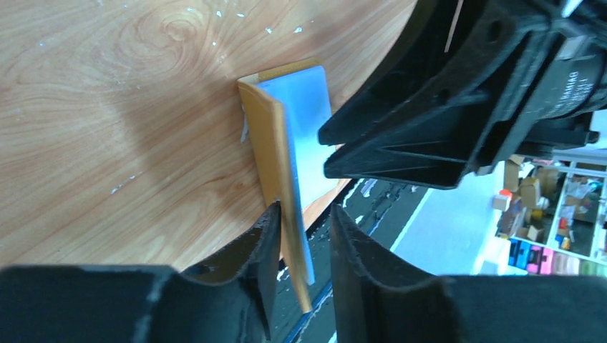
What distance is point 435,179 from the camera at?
7.2 inches
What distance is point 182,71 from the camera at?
6.2 inches
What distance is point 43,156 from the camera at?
4.8 inches
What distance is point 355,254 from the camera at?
3.4 inches
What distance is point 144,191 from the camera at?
6.1 inches
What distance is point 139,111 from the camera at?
5.7 inches
